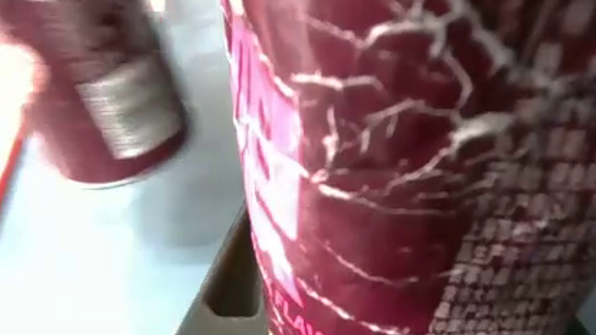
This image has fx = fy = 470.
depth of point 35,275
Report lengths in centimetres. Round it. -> 25 cm
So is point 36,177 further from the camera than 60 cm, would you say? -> nope
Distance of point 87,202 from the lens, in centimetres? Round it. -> 28 cm
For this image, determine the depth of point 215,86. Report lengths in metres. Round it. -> 0.34 m
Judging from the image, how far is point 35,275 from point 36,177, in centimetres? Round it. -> 8 cm
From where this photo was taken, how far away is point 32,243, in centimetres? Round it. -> 26 cm
